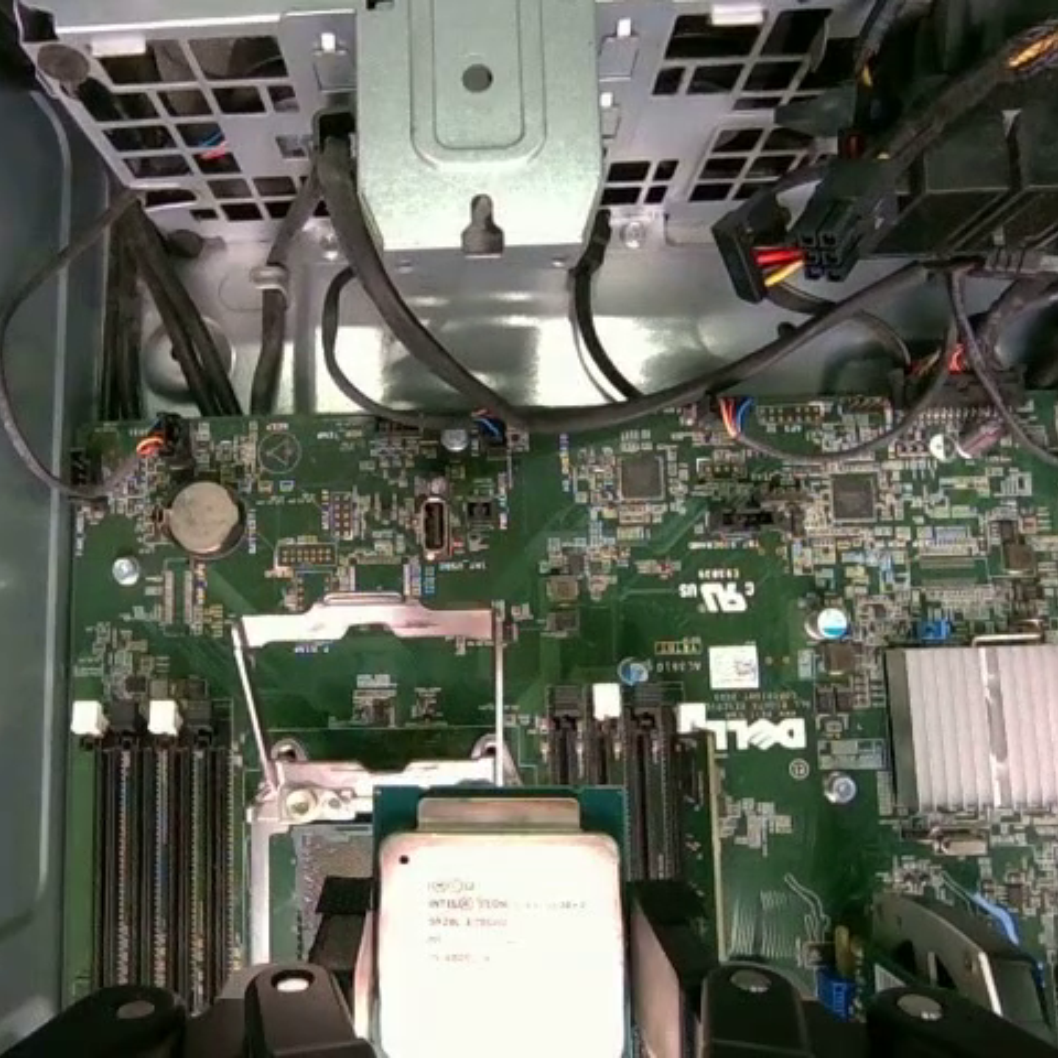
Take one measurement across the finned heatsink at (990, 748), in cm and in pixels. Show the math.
Actual size ≈ 4.1 cm
Endpoints: (988, 647), (992, 807)
Apparent size = √((992 - 988)² + (807 - 647)²) = 160 px
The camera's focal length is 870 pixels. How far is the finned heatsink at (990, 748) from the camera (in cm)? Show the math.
Depth = focal length · actual size / apparent size = 870 · 4.1 / 160 = 22.3 cm
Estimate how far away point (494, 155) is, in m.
0.172
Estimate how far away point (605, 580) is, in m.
0.242
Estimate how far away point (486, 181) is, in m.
0.171
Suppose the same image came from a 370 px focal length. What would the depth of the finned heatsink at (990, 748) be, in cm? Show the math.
Depth = focal length · actual size / apparent size = 370 · 4.1 / 160 = 9.5 cm
